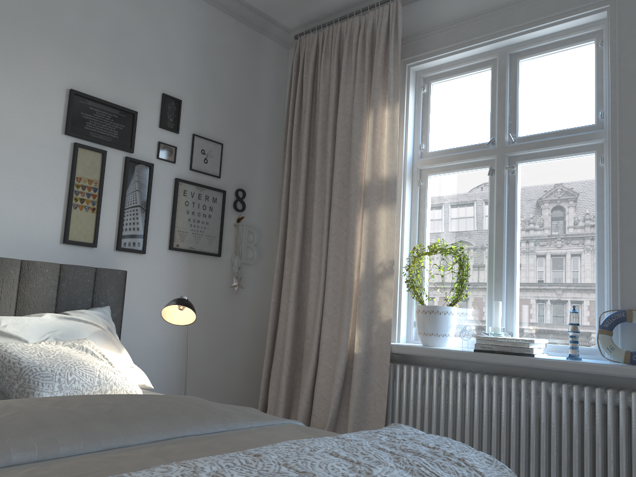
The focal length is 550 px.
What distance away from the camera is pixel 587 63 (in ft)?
8.80

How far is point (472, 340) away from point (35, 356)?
2.03m

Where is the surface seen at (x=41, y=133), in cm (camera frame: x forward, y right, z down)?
(261, -131, -54)

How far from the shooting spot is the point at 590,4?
8.42ft

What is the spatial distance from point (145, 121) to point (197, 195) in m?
0.51

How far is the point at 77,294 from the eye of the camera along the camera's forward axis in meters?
2.55

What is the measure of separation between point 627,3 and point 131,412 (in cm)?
262

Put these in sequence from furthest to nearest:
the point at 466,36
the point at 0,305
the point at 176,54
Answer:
1. the point at 176,54
2. the point at 466,36
3. the point at 0,305

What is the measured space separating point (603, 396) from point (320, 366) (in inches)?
54.2

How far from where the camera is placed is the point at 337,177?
3.13 metres

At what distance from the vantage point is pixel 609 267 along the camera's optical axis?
2.39 metres

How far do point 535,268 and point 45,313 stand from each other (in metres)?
2.27

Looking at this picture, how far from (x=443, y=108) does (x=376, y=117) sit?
1.45 feet

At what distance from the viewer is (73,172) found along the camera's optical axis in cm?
270

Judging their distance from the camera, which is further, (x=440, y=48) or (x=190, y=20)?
(x=190, y=20)

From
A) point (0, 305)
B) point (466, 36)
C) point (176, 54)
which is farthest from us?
point (176, 54)

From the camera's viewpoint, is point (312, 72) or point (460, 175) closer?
point (460, 175)

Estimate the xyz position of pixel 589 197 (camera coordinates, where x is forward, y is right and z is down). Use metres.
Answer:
(2.60, 1.28, -0.24)

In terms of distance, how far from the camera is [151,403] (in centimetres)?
157

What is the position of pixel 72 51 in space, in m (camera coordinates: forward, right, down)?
(2.74, -1.22, -0.98)

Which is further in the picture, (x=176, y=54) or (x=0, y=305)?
(x=176, y=54)

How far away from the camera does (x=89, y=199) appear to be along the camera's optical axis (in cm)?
277

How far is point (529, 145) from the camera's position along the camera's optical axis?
9.08 ft
